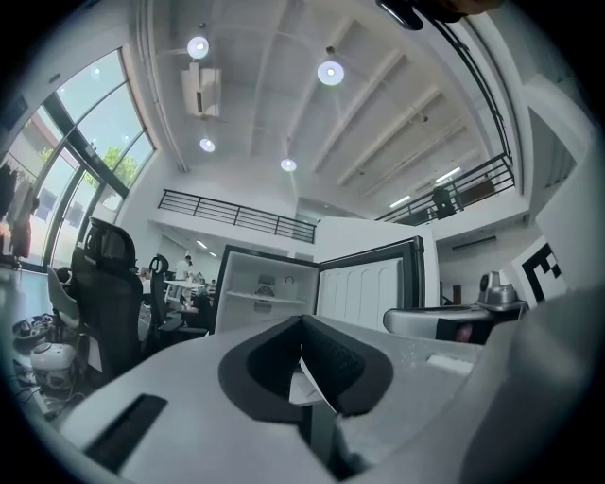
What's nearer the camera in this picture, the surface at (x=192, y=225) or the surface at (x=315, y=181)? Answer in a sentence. For the surface at (x=192, y=225) versus the surface at (x=315, y=181), closer to the camera is the surface at (x=192, y=225).
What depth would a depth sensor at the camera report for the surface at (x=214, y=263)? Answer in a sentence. By my estimate, the surface at (x=214, y=263) is 545 centimeters from the camera.
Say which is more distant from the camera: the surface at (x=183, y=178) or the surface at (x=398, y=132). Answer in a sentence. For the surface at (x=183, y=178) versus the surface at (x=398, y=132), the deeper object is the surface at (x=183, y=178).
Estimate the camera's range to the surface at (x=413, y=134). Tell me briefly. The depth of the surface at (x=413, y=134) is 327 centimeters.
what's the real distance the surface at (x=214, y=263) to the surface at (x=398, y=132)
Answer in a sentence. distance from the surface at (x=214, y=263) to the surface at (x=398, y=132) is roughly 837 centimeters
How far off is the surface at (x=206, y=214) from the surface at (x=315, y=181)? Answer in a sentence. The distance from the surface at (x=315, y=181) to the surface at (x=206, y=214) is 426 centimeters.
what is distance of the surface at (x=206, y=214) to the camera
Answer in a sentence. Seen from the camera, the surface at (x=206, y=214) lies at a depth of 412 centimeters.
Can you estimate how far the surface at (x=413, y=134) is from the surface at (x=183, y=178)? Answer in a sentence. As the crow flies, the surface at (x=183, y=178) to the surface at (x=413, y=134) is 802 centimeters.
